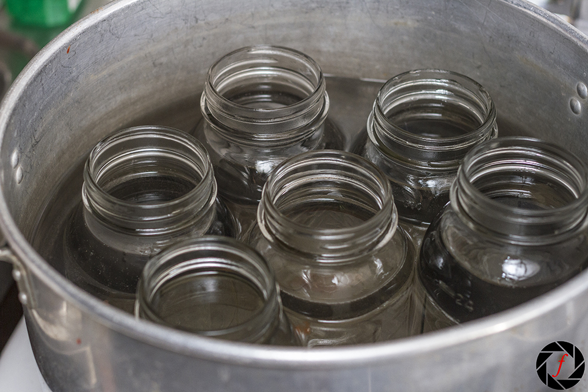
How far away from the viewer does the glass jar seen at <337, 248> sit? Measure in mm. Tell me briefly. About 485 millimetres from the camera.
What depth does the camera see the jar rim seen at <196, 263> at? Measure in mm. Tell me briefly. Maybe 490 millimetres.
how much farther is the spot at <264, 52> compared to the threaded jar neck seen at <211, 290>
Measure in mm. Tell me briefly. Looks like 120 millimetres.
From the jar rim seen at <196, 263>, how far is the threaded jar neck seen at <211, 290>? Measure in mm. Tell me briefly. Best guess: 20 millimetres.
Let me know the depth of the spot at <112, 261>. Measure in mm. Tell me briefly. 522 millimetres, roughly.
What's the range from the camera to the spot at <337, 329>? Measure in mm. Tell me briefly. Maybe 514 millimetres.
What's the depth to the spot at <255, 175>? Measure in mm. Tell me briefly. Close to 575 millimetres.
